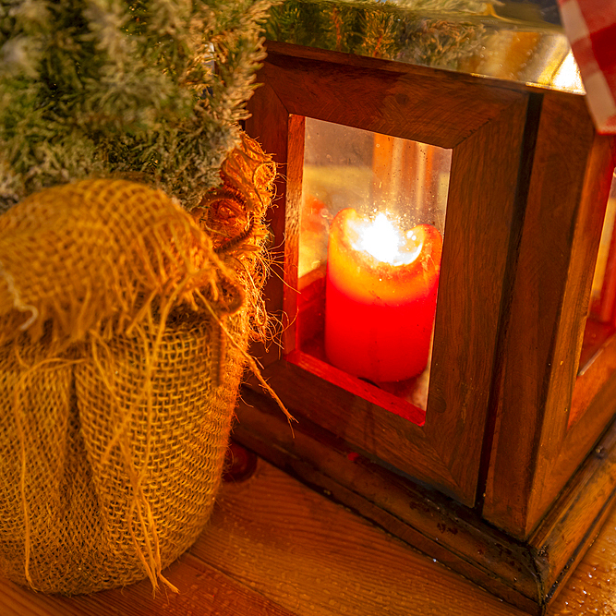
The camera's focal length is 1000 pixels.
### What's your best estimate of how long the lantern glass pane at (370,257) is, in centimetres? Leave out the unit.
16.6

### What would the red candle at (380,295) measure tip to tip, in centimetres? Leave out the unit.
10.1

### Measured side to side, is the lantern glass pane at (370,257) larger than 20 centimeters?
No

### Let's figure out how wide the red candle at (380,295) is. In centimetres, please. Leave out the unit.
6.7

